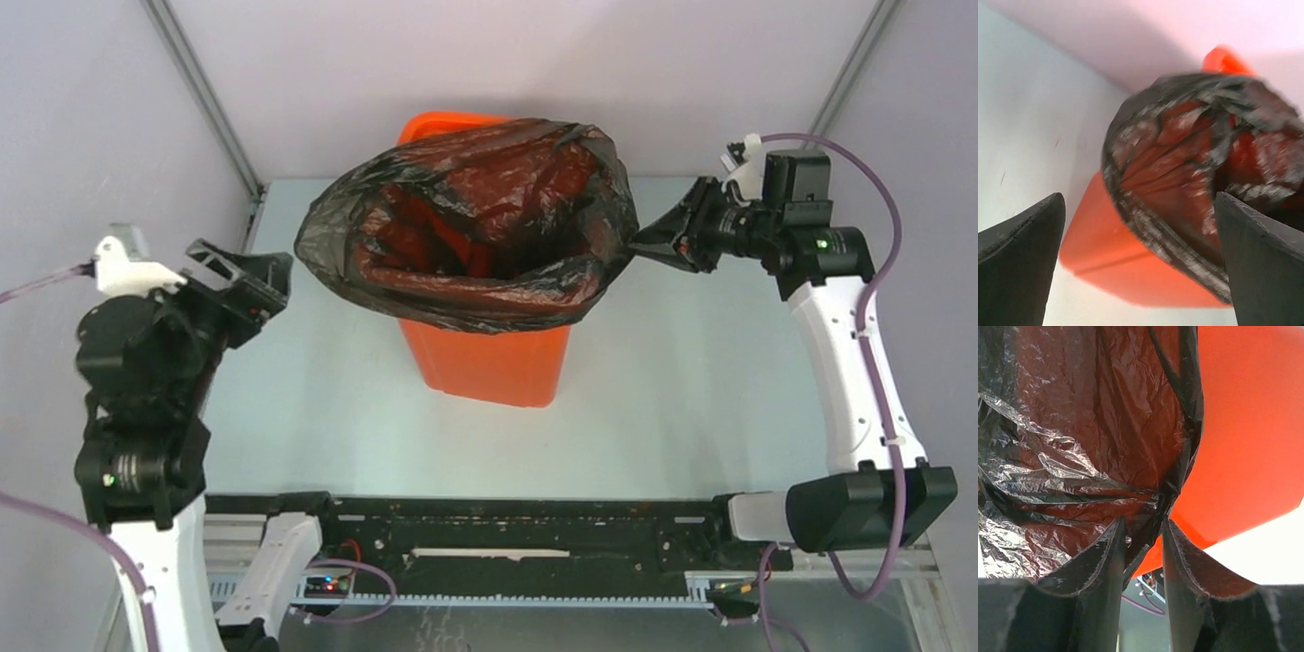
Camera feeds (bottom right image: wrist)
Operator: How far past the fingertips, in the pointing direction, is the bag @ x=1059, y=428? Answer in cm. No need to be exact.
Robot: Still 2cm.
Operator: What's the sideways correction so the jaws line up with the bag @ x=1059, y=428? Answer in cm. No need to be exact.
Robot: About 4cm left.
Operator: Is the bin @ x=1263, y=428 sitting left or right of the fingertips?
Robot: Confirmed: right.
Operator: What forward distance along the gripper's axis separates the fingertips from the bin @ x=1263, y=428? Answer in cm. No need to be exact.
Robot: That'd be 14cm.
